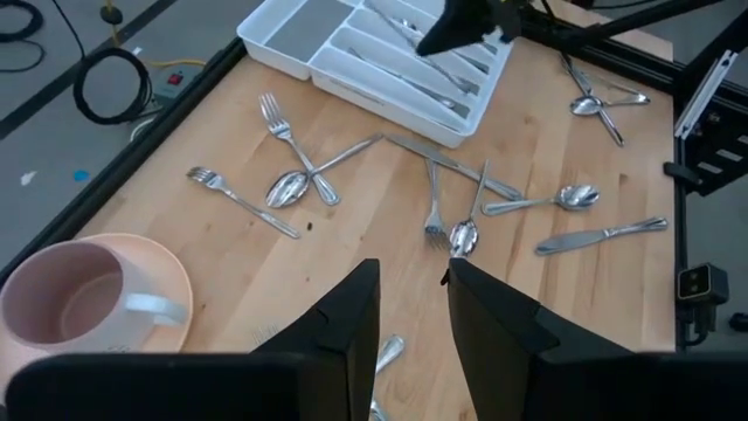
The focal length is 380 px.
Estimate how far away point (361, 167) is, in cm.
53.4
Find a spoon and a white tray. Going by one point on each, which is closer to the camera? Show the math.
Spoon: pixel (575, 198), depth ≈ 53.8 cm
White tray: pixel (299, 34), depth ≈ 63.7 cm
Depths: 53.8 < 63.7
Closer to the camera: spoon
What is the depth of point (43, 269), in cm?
32.9
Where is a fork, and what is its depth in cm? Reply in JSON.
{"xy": [278, 126], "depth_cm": 54.1}
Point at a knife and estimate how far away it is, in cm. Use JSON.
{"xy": [567, 241], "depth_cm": 52.1}
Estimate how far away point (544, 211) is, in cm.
54.4
